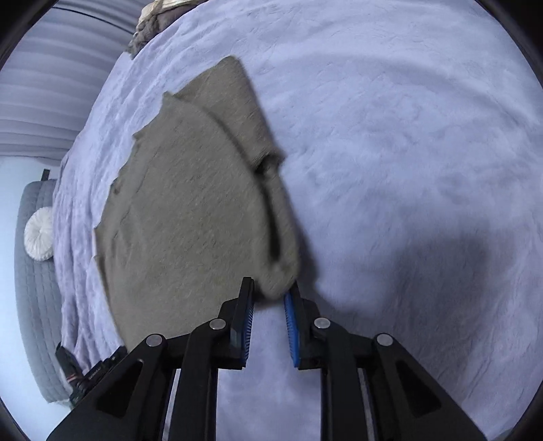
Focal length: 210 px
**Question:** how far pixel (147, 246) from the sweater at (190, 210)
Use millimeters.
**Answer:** 86 millimeters

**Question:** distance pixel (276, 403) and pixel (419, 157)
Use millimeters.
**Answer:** 185 millimeters

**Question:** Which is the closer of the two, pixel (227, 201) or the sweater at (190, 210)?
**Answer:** pixel (227, 201)

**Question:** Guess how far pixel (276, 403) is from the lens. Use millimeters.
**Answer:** 116 millimeters

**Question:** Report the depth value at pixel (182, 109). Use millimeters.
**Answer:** 191 millimeters

